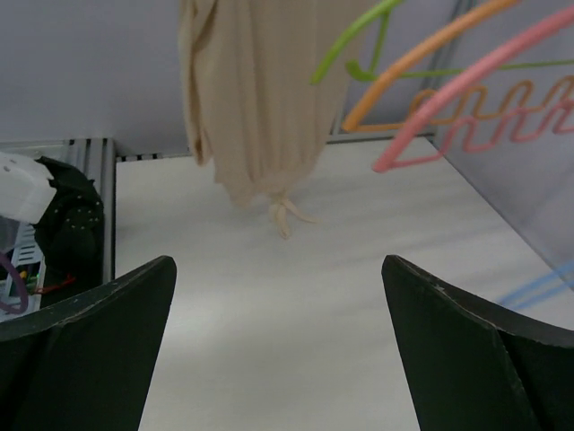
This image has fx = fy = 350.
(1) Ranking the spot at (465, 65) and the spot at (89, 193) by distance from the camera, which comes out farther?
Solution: the spot at (465, 65)
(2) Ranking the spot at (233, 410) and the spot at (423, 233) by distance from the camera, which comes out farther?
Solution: the spot at (423, 233)
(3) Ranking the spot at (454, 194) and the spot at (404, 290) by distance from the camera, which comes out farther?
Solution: the spot at (454, 194)
